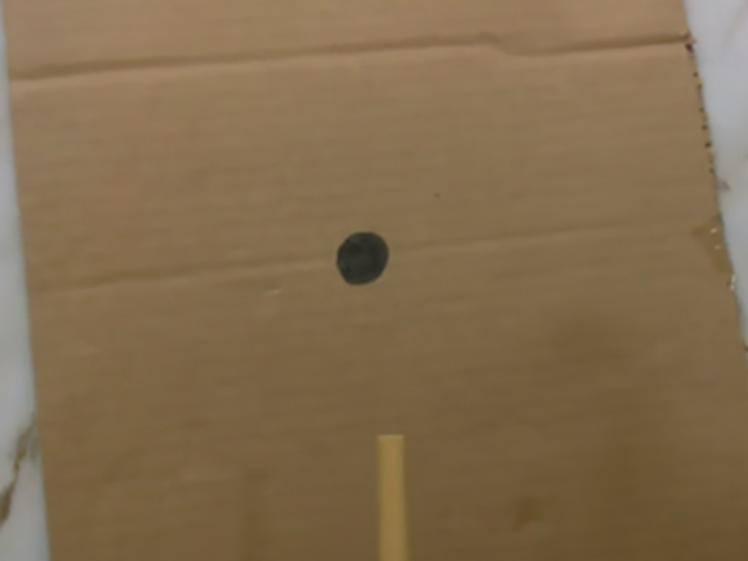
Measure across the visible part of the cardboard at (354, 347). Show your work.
Actual size ≈ 28.9 cm
Edges: (35, 347), (742, 347)
Apparent size = 742 − 35 = 707 px
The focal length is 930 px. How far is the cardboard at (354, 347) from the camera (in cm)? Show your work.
Depth = focal length × actual size / apparent size = 930 × 28.9 / 707 = 38.0 cm
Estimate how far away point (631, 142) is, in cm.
39.7
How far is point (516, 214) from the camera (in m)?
0.39
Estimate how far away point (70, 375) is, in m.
0.36
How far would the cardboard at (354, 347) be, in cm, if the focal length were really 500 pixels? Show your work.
Depth = focal length × actual size / apparent size = 500 × 28.9 / 707 = 20.4 cm
